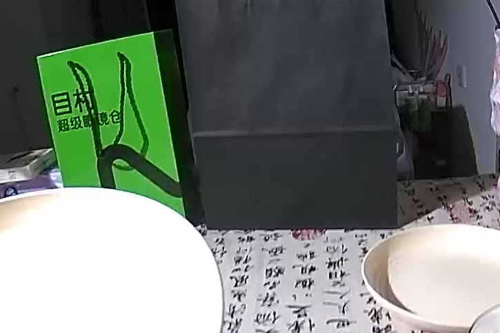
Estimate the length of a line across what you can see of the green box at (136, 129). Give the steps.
True size ≈ 18.9 cm
Endpoints: (53, 143), (185, 121)
Size in the image = √((185 - 53)² + (143 - 121)²) = 134 px
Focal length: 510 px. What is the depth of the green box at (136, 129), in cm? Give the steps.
Distance from the camera = focal length · true size / size in the image = 510 · 18.9 / 134 = 71.9 cm
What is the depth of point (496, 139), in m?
1.50
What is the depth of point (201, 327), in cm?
15.7
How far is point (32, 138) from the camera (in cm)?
294.9
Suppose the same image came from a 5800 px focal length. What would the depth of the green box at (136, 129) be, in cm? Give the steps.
Distance from the camera = focal length · true size / size in the image = 5800 · 18.9 / 134 = 818.1 cm
